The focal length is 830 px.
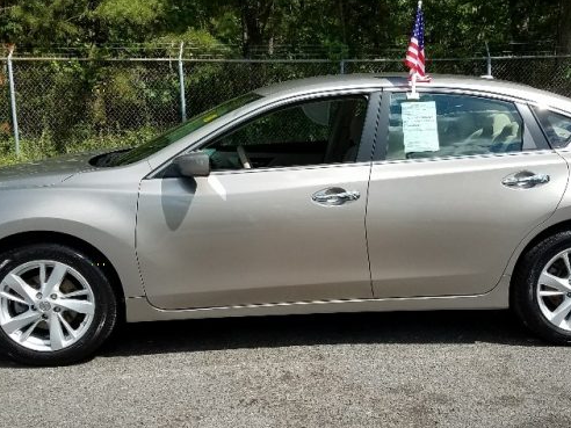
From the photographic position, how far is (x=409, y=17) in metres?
17.3

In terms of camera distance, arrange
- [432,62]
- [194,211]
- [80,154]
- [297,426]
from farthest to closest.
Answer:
1. [432,62]
2. [80,154]
3. [194,211]
4. [297,426]

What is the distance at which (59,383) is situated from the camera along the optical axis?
4647 millimetres

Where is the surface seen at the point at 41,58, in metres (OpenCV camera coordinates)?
(-3.68, -2.34, 12.68)

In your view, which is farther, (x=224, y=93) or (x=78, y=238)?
(x=224, y=93)

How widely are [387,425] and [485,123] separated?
2043 mm

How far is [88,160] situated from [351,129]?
5.83 feet

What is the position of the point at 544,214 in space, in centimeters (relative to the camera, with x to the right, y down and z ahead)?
(154, 0, 488)

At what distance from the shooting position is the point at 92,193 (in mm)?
4849

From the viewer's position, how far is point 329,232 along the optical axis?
4819 mm

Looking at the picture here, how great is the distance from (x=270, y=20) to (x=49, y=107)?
655 cm

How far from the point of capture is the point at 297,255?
15.8 ft

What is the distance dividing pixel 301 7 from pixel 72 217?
13.9m

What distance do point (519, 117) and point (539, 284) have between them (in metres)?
1.04

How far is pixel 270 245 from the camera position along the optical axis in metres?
4.80

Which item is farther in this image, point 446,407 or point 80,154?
point 80,154

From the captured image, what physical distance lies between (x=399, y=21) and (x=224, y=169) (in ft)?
43.2

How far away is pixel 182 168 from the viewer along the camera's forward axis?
477 centimetres

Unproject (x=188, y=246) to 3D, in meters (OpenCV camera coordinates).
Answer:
(-0.55, 0.19, 4.79)

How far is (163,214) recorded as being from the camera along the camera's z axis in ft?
15.7

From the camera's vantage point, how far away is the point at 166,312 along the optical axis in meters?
4.90

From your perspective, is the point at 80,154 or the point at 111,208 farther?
the point at 80,154

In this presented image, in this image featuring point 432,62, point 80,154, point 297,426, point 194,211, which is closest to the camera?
point 297,426
